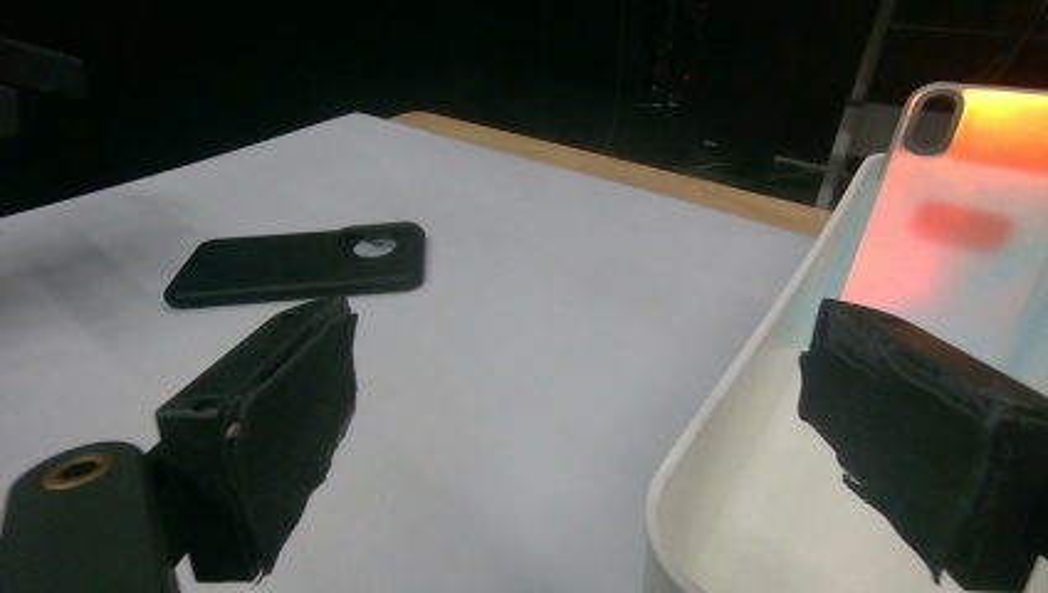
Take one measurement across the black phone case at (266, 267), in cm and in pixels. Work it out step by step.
Actual span ≈ 16.3 cm
Endpoints: (177, 275), (423, 254)
Span in the image = √((423 − 177)² + (275 − 254)²) = 247 px
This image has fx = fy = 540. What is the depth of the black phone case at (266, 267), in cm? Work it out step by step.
Depth = focal length × actual span ÷ span in the image = 540 × 16.3 ÷ 247 = 35.6 cm
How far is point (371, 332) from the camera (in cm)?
31.7
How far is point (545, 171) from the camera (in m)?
0.509
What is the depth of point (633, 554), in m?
0.203
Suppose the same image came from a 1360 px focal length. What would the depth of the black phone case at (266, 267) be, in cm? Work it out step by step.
Depth = focal length × actual span ÷ span in the image = 1360 × 16.3 ÷ 247 = 89.7 cm
